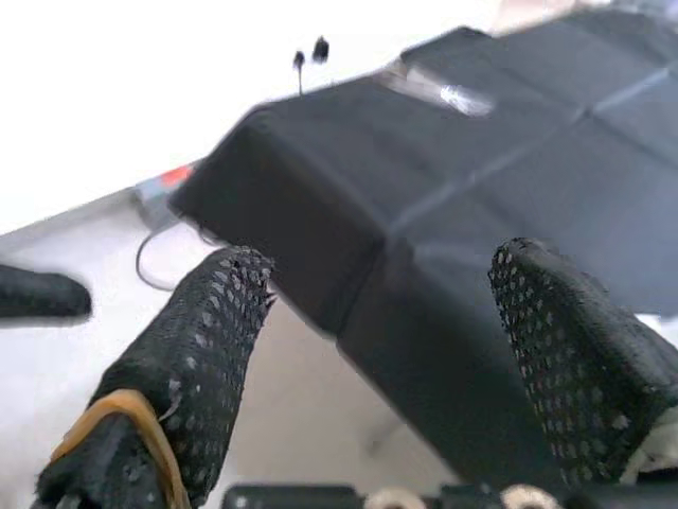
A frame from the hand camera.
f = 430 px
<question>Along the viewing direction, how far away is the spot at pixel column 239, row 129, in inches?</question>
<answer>Approximately 13.2 in.</answer>
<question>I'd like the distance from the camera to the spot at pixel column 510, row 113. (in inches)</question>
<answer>Roughly 16.4 in.</answer>
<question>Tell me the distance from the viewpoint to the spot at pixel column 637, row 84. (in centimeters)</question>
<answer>Maybe 51.8 cm.</answer>
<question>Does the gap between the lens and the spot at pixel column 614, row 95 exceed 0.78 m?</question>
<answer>no</answer>
